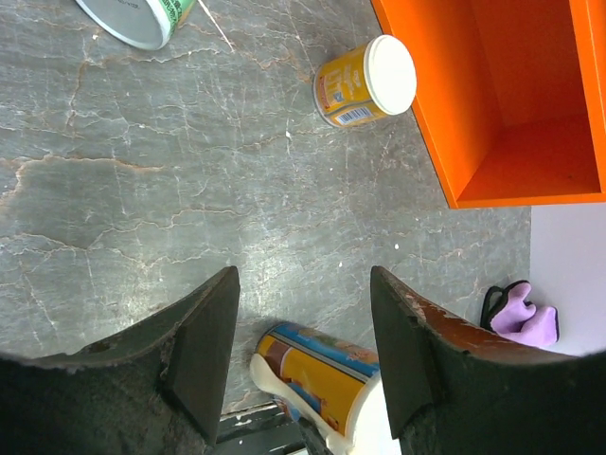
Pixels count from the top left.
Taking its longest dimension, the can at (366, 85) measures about 3.8 in.
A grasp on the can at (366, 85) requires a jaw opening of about 2.4 in.
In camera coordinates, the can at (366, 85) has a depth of 12.1 in.
